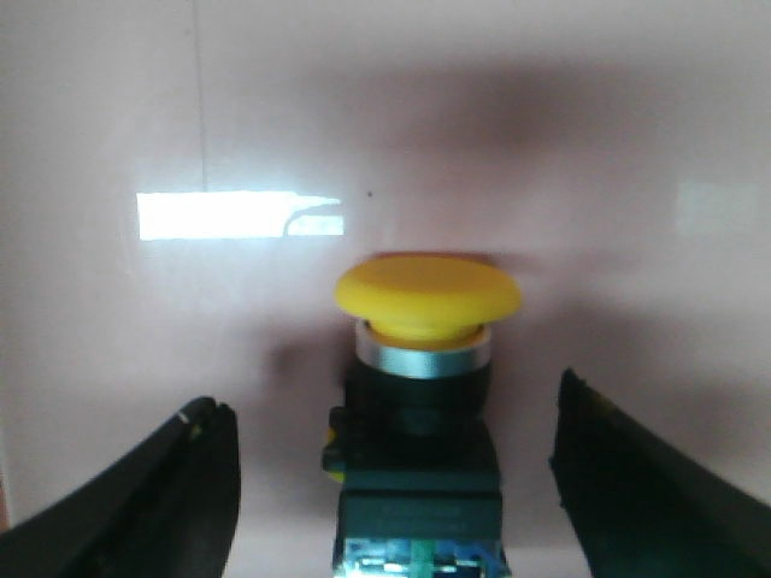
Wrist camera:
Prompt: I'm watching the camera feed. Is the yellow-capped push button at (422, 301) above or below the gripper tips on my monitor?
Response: The yellow-capped push button at (422, 301) appears above the gripper tips in the shot.

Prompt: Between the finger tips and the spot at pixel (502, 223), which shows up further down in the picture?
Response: The finger tips are further down in the picture.

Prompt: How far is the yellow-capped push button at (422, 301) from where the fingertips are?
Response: It measures 2.7 centimeters.

